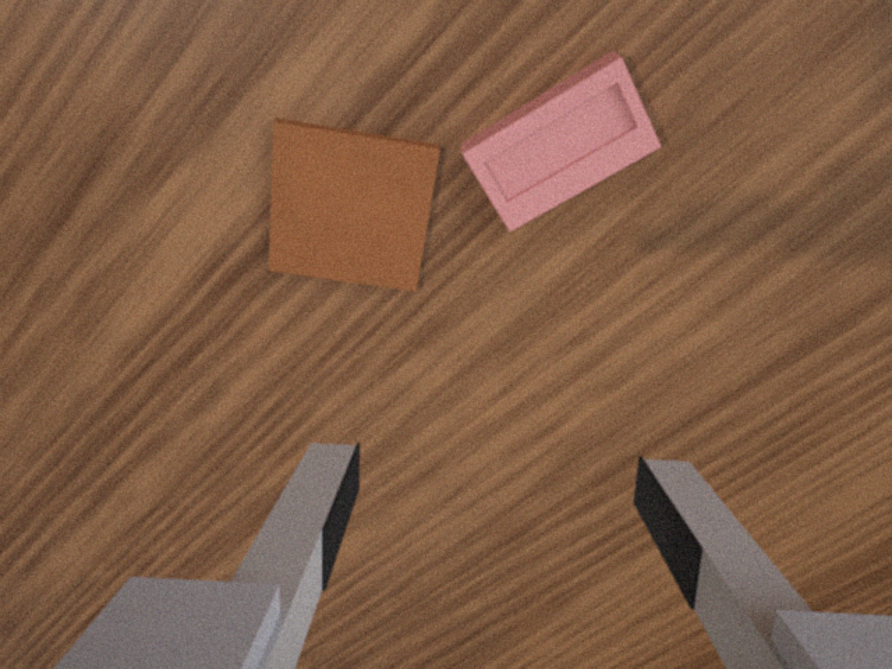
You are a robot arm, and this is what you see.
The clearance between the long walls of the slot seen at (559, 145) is 0.027m.
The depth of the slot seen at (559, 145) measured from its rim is 0.003m.
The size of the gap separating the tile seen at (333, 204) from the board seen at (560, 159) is 0.012m.
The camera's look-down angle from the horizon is 57°.
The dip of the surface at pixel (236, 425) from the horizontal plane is 0°.
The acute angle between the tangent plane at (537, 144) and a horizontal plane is 0°.
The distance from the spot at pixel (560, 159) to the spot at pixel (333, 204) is 0.132m.
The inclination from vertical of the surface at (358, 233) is 90°.
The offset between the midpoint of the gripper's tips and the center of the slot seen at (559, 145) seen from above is 0.054m.
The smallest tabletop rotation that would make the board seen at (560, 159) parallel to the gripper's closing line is 33°.
